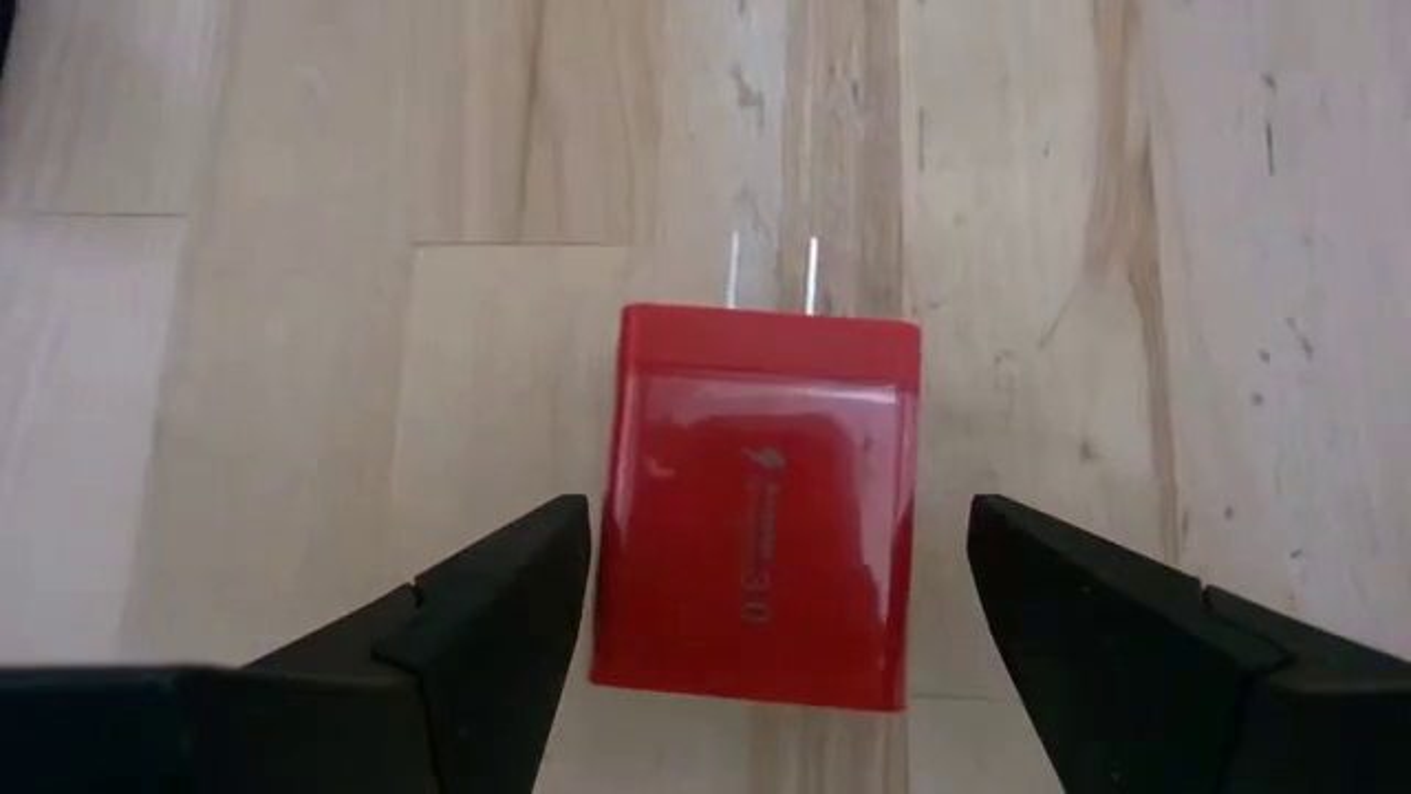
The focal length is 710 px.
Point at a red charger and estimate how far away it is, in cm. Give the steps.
Location: (761, 475)
Opposite edges: (746, 698), (774, 313)
Span in pixels = sqrt((774 - 746)**2 + (698 - 313)**2) = 386 px
True span ~ 5.3 cm
Depth = focal length * true span / span in pixels = 710 * 5.3 / 386 = 9.7 cm
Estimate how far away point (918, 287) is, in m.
0.131
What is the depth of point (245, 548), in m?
0.129
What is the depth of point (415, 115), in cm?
14.2
